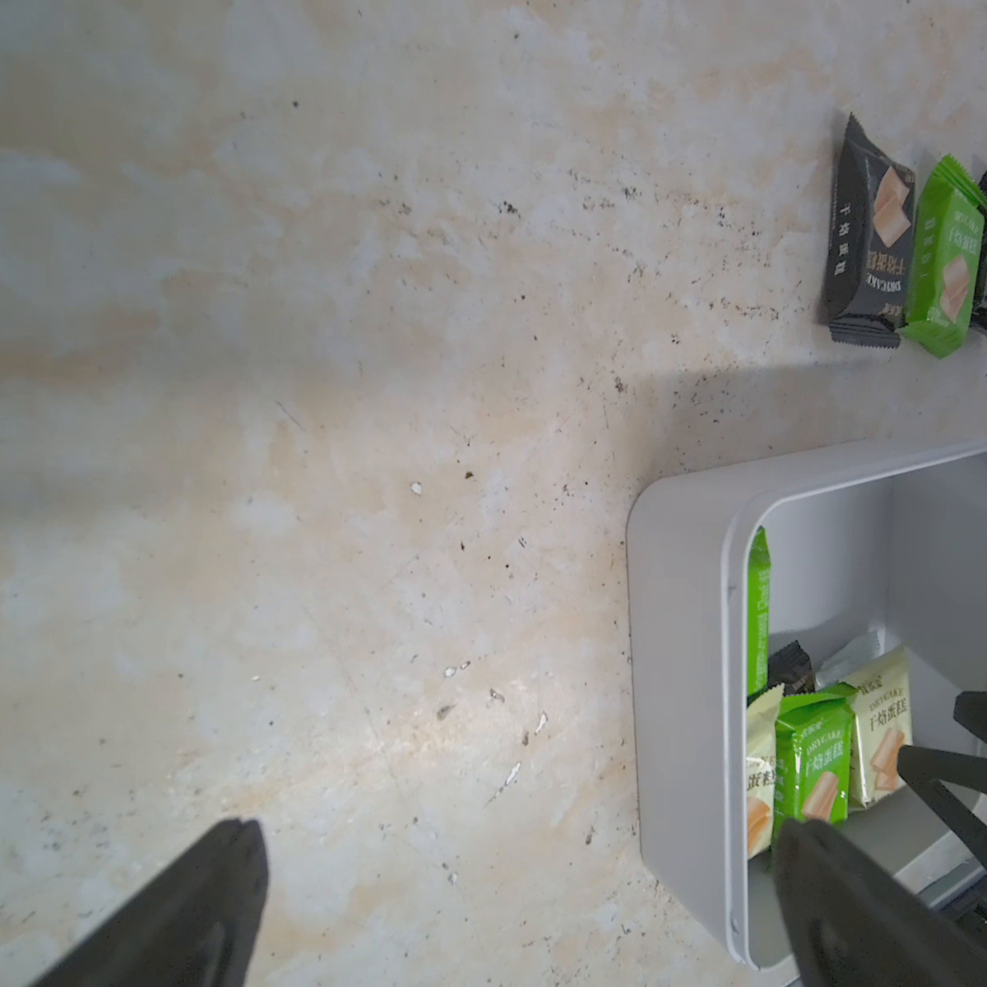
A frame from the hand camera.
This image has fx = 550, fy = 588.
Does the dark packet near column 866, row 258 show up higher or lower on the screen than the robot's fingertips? higher
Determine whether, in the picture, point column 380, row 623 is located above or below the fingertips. above
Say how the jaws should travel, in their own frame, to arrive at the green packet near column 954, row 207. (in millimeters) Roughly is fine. right: 234 millimeters; up: 88 millimeters; forward: 251 millimeters
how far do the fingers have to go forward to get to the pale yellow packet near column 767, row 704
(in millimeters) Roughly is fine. approximately 114 millimeters
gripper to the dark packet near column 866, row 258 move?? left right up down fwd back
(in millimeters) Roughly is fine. right: 170 millimeters; up: 69 millimeters; forward: 210 millimeters
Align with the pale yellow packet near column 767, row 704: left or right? right
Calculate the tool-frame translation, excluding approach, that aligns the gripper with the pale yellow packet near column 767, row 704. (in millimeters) right: 118 millimeters; down: 91 millimeters
